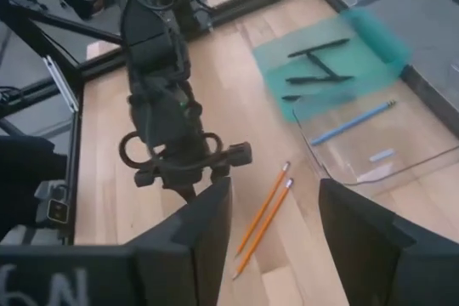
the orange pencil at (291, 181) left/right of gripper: right
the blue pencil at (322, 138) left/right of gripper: right
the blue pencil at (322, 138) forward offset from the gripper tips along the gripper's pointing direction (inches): 15.4
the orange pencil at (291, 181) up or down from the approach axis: down
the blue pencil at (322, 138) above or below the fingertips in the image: above
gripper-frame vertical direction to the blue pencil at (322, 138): down
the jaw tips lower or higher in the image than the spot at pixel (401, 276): higher
